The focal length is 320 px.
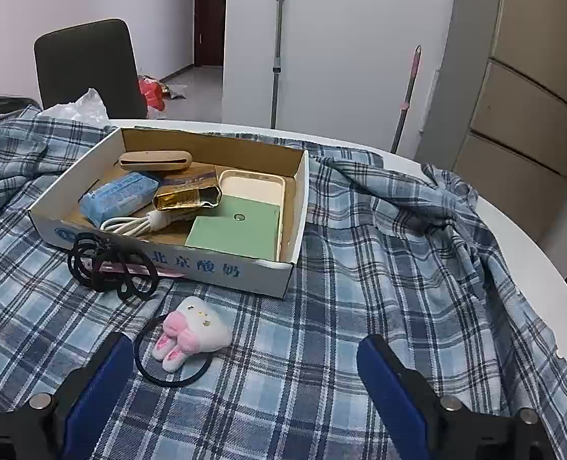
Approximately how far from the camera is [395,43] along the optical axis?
1104 mm

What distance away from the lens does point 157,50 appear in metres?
2.738

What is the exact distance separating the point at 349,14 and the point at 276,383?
1.351m

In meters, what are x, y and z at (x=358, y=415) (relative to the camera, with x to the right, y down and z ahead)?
(0.053, 0.120, 0.177)

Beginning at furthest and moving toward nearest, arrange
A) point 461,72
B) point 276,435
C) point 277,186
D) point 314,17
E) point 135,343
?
point 314,17, point 461,72, point 277,186, point 135,343, point 276,435

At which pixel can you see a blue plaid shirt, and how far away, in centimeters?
(295,370), 19.9 centimeters

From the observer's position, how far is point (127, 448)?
0.135 meters

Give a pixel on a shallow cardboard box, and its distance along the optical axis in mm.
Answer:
(193, 267), 227 mm

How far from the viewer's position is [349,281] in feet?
0.860

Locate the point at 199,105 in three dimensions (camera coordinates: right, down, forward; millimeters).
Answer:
(-713, -1116, 2576)

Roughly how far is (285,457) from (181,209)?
0.695ft

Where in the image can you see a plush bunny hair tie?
(193, 334)

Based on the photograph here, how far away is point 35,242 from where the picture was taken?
0.799ft

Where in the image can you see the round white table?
(551,277)

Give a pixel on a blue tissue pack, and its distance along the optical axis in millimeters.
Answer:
(121, 201), 267 millimeters

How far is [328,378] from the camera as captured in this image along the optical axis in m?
0.195

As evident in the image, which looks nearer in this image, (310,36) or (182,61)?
(310,36)

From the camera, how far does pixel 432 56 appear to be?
1100 mm

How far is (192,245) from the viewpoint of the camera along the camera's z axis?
23.3cm

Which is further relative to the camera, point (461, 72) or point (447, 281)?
point (461, 72)

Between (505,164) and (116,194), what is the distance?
1.104 metres

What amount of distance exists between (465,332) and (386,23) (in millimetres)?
1286

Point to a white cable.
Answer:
(136,224)
